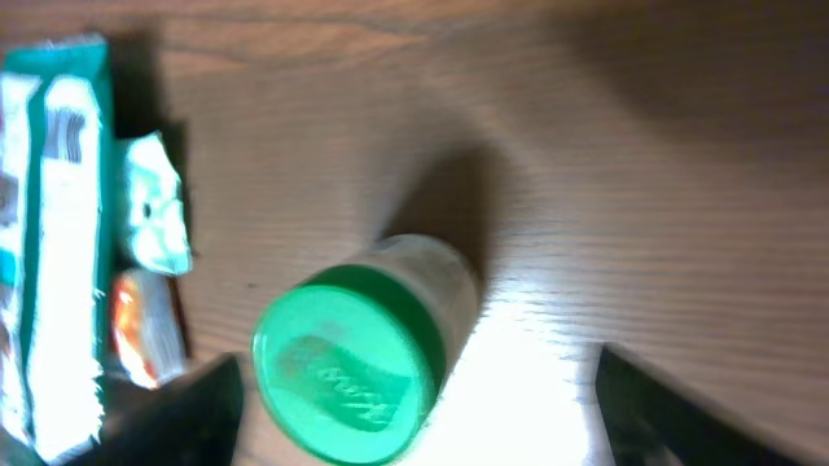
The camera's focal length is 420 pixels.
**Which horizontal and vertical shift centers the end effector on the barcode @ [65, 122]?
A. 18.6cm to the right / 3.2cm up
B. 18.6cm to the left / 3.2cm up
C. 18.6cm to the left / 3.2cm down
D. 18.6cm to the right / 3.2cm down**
B

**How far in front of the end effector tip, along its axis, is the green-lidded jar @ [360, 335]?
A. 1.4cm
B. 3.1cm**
B

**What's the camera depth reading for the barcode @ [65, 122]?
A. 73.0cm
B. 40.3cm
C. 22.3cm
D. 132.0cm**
C

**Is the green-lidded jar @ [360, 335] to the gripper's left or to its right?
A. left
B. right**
A

